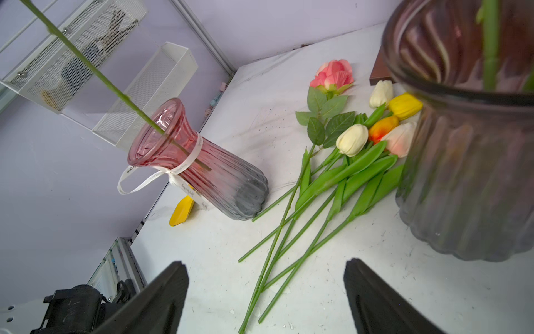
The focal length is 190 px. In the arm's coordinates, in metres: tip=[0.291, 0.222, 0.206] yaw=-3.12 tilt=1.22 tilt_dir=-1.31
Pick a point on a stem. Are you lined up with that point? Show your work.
Stem: at (260, 283)
Spot straight below the gripper: (352, 303)
Gap right in the picture ≈ -0.123 m
Gap up in the picture ≈ 0.027 m
Picture right, in the arm's axes = (cos(yaw), sin(yaw)) = (cos(-3.12), sin(-3.12)) = (-1.000, -0.022)
Picture up, in the arm's axes = (-sin(yaw), cos(yaw)) = (0.022, -1.000)
Move = gap right × picture right + gap up × picture up = -0.123 × (-1.000, -0.022) + 0.027 × (0.022, -1.000) = (0.124, -0.024) m
Target = tip + move = (0.291, 0.222) + (0.124, -0.024) = (0.415, 0.198) m
Length of the move = √(0.124² + (-0.024)²) = 0.126 m
Lined up (within 0.02 m)? 0.126 ≥ 0.02, so no
